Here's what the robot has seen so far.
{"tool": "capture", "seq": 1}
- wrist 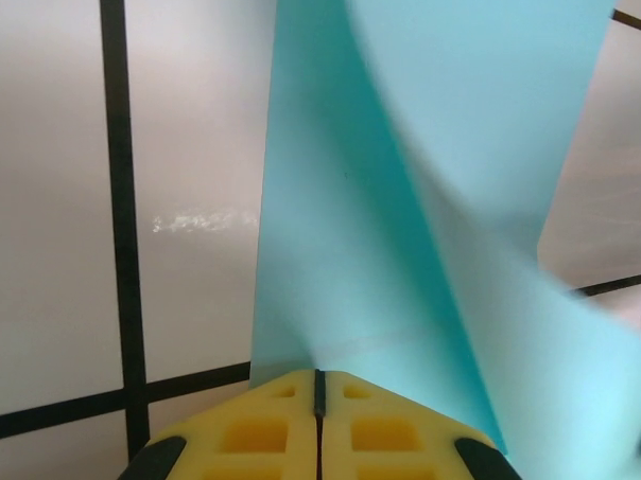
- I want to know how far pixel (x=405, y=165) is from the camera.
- Roughly 10.5 cm from the viewpoint.
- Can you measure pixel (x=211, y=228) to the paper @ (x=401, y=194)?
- The distance is about 4.8 cm.
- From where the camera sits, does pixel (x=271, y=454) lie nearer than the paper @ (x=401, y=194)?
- yes
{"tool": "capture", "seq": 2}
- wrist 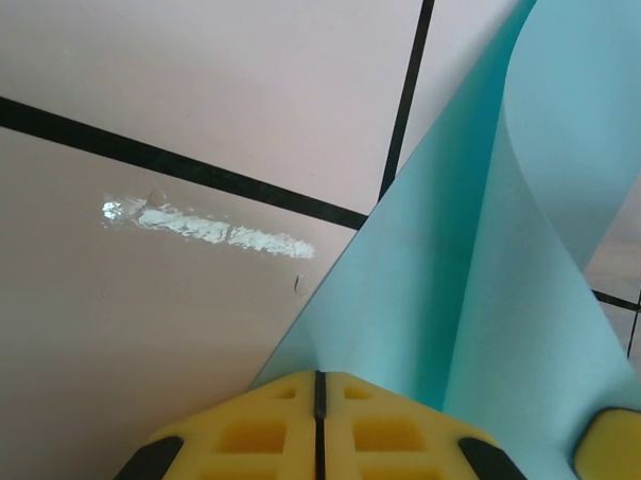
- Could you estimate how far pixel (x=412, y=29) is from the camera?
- 10.2 cm from the camera.
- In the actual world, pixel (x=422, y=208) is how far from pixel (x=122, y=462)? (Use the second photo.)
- ~8.7 cm
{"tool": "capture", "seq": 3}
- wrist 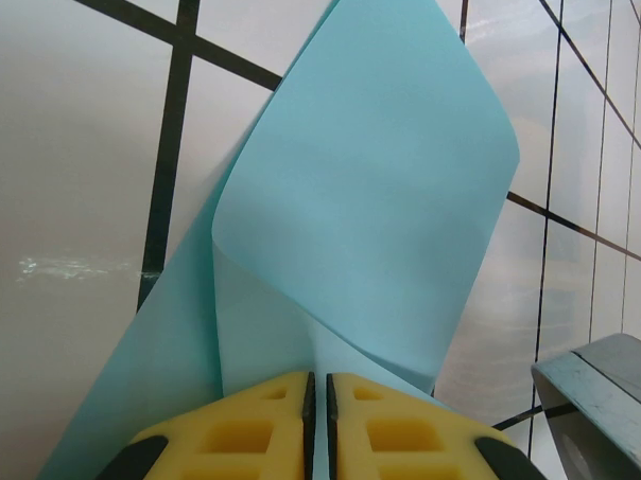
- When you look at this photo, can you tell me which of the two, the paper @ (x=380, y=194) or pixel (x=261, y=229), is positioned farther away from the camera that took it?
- the paper @ (x=380, y=194)
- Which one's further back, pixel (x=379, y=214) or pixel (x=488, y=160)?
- Pixel (x=488, y=160) is deeper.
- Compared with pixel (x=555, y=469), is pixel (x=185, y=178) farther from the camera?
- no
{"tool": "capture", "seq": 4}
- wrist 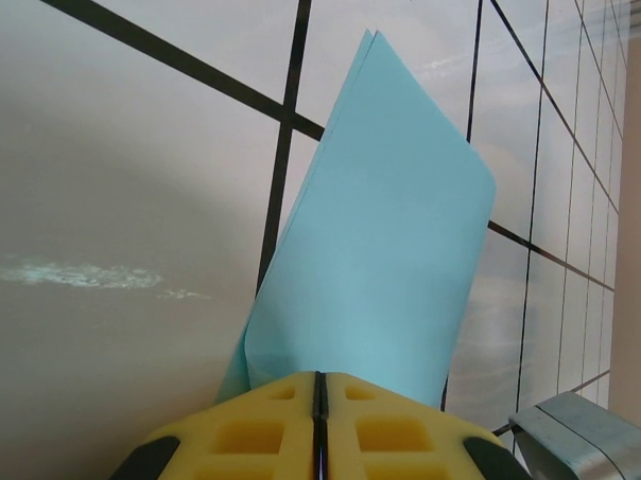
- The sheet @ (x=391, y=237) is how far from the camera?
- 13.0 cm.
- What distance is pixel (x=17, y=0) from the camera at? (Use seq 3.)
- The depth is 5.9 cm.
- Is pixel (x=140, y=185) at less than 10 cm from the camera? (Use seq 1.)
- yes
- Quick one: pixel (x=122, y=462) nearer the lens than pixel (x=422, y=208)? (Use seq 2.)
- yes
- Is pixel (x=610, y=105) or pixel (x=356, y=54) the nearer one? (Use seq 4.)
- Pixel (x=356, y=54), it seems.
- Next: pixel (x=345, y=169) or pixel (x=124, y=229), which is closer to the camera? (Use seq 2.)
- Pixel (x=124, y=229) sits closer.
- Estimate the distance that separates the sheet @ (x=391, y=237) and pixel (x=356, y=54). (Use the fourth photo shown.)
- Looks like 5.4 cm.
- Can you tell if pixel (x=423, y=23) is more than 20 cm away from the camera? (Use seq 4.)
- no
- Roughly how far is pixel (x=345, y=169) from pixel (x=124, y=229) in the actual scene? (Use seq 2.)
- They're about 4.8 cm apart.
